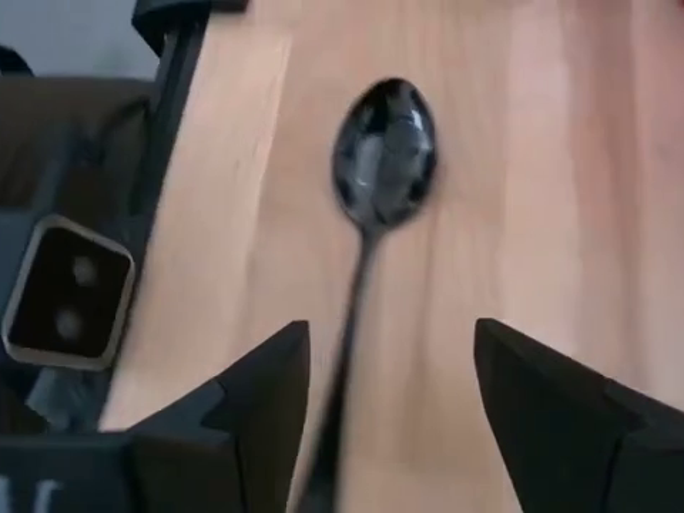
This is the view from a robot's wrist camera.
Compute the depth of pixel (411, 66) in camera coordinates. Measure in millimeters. 197 millimeters
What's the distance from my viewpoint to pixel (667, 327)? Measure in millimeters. 148 millimeters
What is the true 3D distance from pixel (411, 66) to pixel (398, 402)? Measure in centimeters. 13.9 centimeters
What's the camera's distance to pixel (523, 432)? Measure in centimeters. 8.1 centimeters
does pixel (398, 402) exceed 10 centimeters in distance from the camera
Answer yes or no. yes
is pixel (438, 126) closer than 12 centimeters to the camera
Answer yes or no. no
